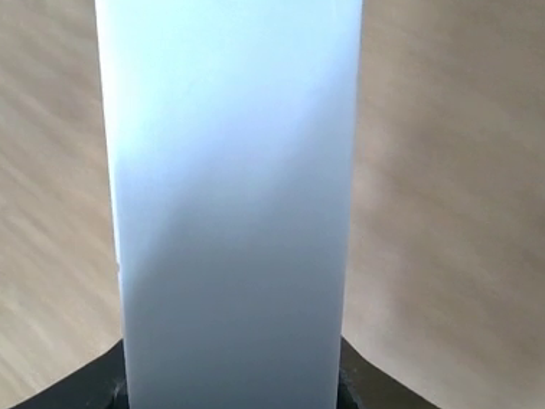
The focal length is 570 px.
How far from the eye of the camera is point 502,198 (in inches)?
7.51

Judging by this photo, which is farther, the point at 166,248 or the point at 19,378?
the point at 19,378

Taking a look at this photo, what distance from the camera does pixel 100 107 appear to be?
10.82 inches

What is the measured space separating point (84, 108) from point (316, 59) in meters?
0.234

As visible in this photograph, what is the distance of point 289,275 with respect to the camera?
7.5cm

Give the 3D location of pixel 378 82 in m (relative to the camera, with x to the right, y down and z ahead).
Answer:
(0.038, -0.043, 0.209)

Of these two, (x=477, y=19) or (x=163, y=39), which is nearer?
(x=163, y=39)

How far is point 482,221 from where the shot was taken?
19.4 centimetres

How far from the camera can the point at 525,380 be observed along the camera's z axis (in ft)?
0.624

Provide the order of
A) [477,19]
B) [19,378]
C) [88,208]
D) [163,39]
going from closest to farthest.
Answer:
[163,39], [477,19], [88,208], [19,378]

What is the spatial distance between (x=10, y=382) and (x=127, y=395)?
0.293 m

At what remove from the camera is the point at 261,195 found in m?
0.072

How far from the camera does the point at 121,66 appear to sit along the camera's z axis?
0.069 meters

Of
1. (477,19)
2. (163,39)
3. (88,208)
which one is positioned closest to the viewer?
(163,39)

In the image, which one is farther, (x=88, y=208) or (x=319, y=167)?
(x=88, y=208)

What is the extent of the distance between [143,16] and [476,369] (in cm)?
17.6

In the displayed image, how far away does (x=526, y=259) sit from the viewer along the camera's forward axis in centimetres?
18.8

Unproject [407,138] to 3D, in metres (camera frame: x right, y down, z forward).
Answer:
(0.048, -0.023, 0.205)

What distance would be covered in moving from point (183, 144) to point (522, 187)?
5.88 inches

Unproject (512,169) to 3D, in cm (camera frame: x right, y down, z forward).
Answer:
(7.8, -1.1, 18.9)

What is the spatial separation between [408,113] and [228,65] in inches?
5.75

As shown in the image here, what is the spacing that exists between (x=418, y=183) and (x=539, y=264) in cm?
4.8

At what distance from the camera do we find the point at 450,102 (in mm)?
197
